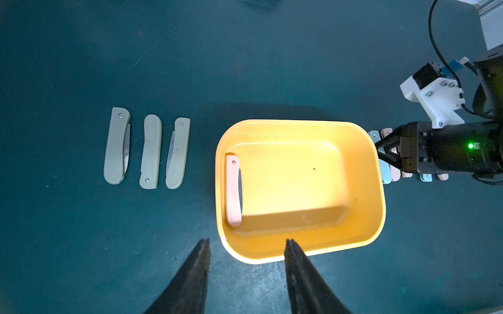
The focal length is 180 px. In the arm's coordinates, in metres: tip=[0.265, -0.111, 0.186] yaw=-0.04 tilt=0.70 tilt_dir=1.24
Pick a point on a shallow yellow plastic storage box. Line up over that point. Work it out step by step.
Shallow yellow plastic storage box: pixel (313, 193)
Where the gripper would land: (224, 215)
Offset right in the image ≈ 0.150 m
Offset up in the image ≈ 0.024 m
Image right, in the arm's axes = (cos(yaw), sin(yaw)) = (cos(-0.04), sin(-0.04)) = (0.999, -0.040)
Image up, in the arm's axes = (-sin(yaw), cos(yaw)) = (0.040, 0.999)
Move = offset right × image right + offset up × image up = 0.150 × (0.999, -0.040) + 0.024 × (0.040, 0.999) = (0.151, 0.018) m
Goal = tip + move = (0.265, -0.111) + (0.151, 0.018) = (0.416, -0.093) m
Distance to move = √(0.151² + 0.018²) = 0.152 m
Lined up to begin with (within 0.02 m)? 0.152 ≥ 0.02, so no
